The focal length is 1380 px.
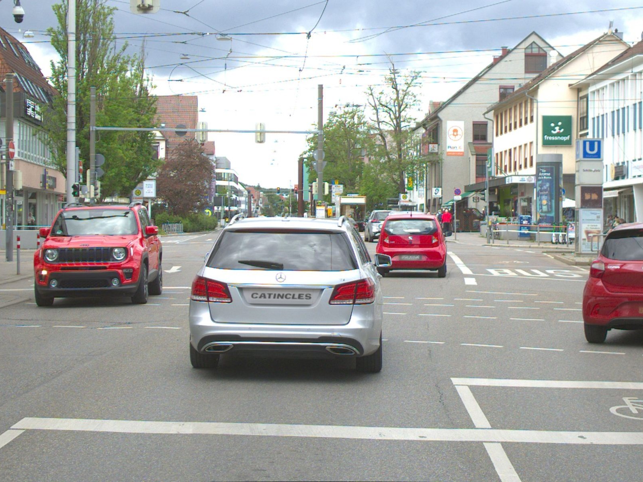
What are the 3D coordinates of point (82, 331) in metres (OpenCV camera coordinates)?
(-3.03, 1.14, 17.46)

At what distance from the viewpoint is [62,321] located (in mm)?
19437

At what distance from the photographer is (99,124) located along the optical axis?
74.1 meters

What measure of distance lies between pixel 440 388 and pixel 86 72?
2435 inches

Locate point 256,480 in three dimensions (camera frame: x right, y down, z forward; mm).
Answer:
(-376, 1384, 8010)

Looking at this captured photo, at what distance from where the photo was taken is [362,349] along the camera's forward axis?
11852 millimetres

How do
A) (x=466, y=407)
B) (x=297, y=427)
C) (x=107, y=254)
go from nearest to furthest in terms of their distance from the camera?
1. (x=297, y=427)
2. (x=466, y=407)
3. (x=107, y=254)

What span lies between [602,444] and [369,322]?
2912 millimetres

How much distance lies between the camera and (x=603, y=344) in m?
16.2

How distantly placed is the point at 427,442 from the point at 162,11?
52.7ft

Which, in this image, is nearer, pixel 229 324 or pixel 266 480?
pixel 266 480

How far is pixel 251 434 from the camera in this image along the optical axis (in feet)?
31.7

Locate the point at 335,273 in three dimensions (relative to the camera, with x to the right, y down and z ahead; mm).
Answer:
(120, 281, 12012)

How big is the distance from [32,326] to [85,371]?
581 centimetres

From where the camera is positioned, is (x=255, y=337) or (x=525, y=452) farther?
(x=255, y=337)

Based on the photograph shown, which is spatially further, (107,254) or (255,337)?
(107,254)

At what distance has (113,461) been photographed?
8546 mm

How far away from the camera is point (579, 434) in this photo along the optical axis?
1004 cm

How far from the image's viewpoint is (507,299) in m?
24.7

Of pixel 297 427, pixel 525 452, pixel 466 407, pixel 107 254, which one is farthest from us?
pixel 107 254

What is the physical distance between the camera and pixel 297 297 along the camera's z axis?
11.9 metres

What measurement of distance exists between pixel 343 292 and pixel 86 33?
62277 mm

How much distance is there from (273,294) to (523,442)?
10.4 feet
